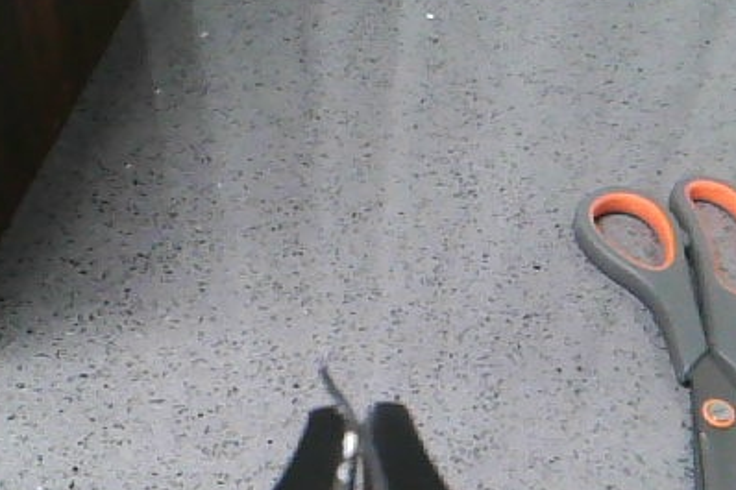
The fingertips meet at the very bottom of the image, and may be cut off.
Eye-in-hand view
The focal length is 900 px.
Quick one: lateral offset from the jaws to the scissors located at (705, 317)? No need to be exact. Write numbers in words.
Five inches right.

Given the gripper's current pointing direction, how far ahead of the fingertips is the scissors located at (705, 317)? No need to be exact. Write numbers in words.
Eight inches.

